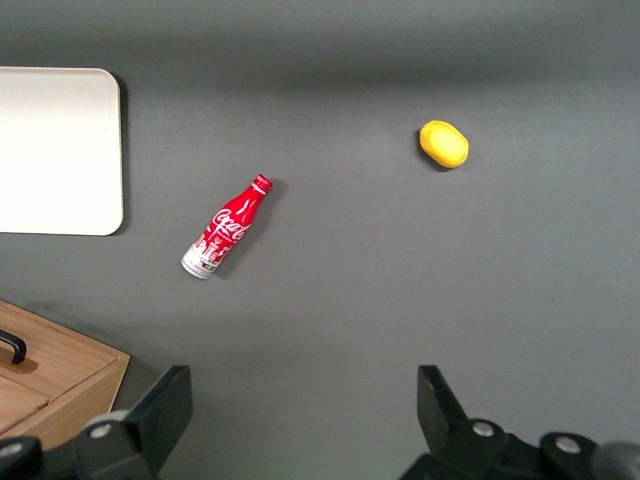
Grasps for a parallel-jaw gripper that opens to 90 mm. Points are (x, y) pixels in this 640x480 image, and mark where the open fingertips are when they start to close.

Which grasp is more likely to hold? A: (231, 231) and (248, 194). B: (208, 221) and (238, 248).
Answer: B

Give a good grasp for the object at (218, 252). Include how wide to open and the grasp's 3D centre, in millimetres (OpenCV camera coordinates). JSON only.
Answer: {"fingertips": [[213, 211], [248, 239]], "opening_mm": 73, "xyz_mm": [-152, -24, 628]}

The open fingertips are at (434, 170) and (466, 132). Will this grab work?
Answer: Yes

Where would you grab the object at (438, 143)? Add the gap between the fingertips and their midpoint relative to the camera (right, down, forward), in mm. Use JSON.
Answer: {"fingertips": [[426, 162], [458, 127]], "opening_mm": 74, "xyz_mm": [187, -152, 611]}

